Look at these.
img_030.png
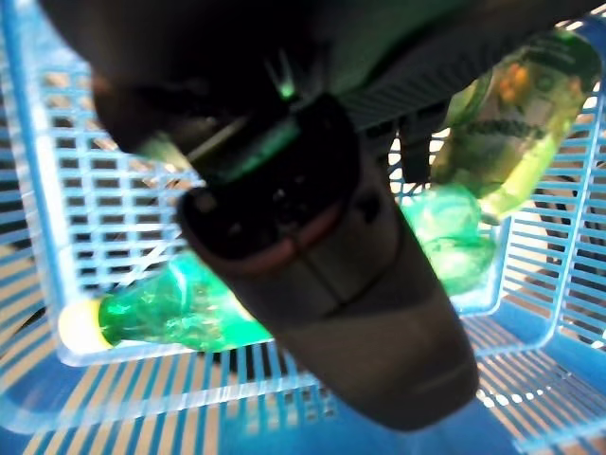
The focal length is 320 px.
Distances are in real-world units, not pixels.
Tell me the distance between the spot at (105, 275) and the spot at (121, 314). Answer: 143 mm
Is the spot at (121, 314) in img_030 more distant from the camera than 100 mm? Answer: yes
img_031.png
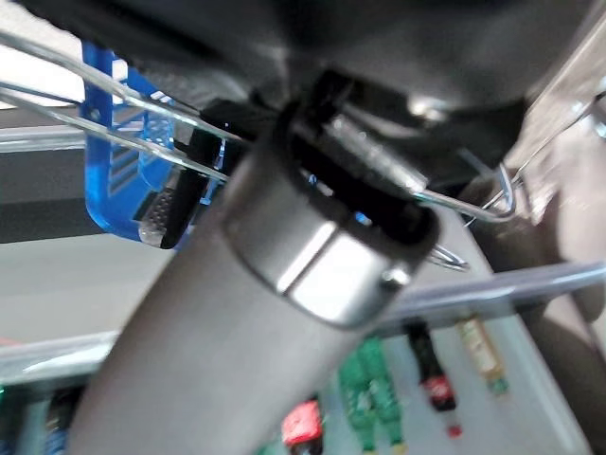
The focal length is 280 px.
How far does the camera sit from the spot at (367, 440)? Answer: 582 mm
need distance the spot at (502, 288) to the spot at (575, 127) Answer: 609 mm
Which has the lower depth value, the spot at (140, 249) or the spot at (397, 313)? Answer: the spot at (397, 313)
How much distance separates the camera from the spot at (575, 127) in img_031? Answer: 777 mm
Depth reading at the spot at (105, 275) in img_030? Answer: 369 mm
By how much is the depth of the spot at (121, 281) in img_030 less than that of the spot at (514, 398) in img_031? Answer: 293 mm
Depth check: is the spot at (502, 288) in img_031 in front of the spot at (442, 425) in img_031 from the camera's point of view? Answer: yes
